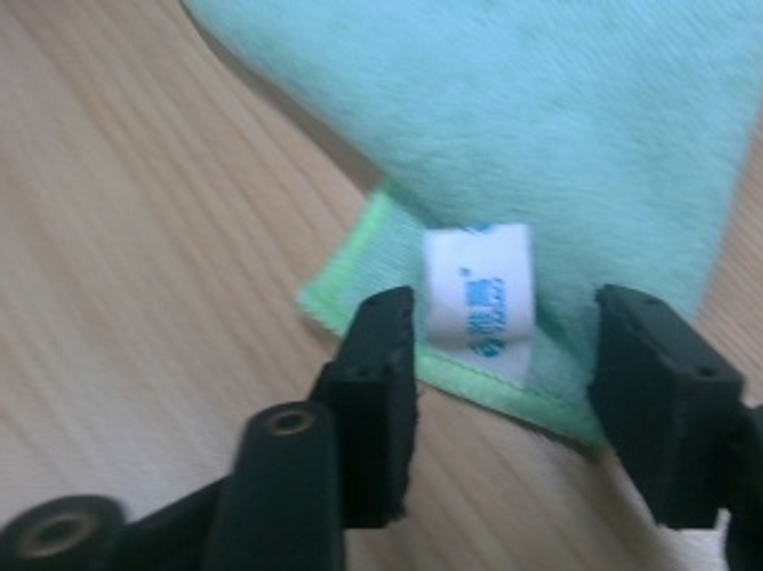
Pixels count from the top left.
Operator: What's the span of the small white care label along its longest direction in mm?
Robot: Approximately 27 millimetres
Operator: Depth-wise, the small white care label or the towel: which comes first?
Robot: The small white care label
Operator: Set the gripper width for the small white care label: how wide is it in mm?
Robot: Approximately 18 millimetres
